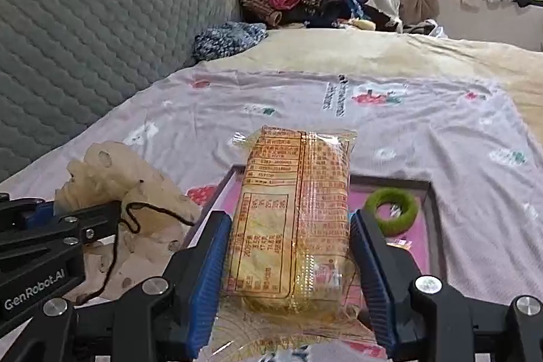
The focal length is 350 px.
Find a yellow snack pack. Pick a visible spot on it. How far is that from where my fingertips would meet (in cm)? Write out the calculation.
Where the fingertips would meet: at (296, 225), depth ≈ 12.9 cm
Yellow snack pack: at (290, 215), depth ≈ 11.0 cm
Ahead = object depth − fingertip depth = 11.0 − 12.9 = -1.9 cm
Right of the fingertips ≈ -0.2 cm
Down from the fingertips ≈ -0.9 cm
Straight-line distance = √(ahead² + right² + down²) = √((-1.9)² + (-0.2)² + (-0.9)²) = 2.1 cm
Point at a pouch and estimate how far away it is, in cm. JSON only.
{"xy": [116, 180], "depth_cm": 17.1}
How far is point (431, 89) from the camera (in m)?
0.853
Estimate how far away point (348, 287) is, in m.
0.097
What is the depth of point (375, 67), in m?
1.093
